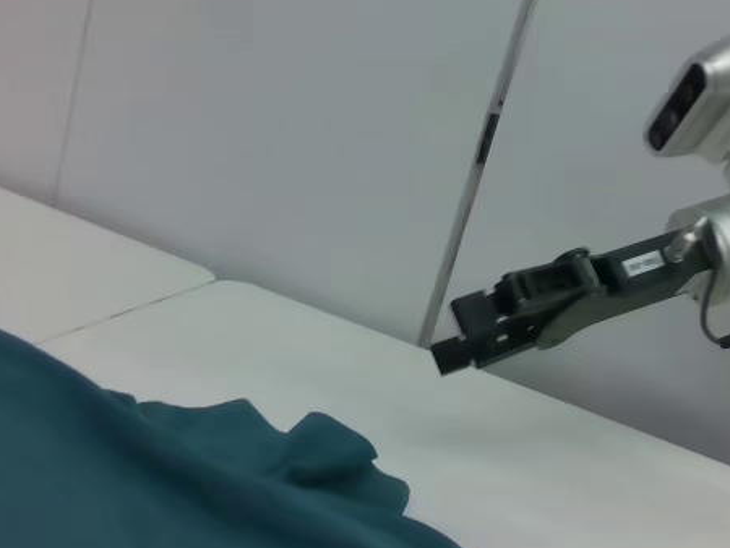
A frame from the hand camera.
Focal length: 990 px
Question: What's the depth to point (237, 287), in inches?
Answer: The depth is 35 inches.

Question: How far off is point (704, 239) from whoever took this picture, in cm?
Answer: It's about 57 centimetres away.

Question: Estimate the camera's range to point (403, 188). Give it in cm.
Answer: Roughly 85 centimetres.

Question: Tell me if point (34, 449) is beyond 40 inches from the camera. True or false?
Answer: false

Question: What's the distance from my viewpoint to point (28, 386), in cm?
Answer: About 57 centimetres from the camera.

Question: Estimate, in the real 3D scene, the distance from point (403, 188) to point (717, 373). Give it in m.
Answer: 0.30 metres

